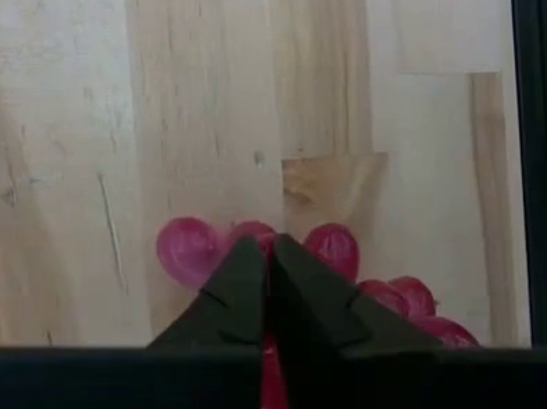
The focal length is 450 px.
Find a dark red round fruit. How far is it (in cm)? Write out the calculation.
Pixel: (188, 246)
Edges: (170, 273), (207, 223)
Apparent size = √((207 - 170)² + (273 - 223)²) = 62 px
Physical size ≈ 1.7 cm
Depth = focal length · physical size / apparent size = 450 · 1.7 / 62 = 12.3 cm
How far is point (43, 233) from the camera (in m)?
0.120
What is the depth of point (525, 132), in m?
0.168
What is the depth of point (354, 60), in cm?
14.6
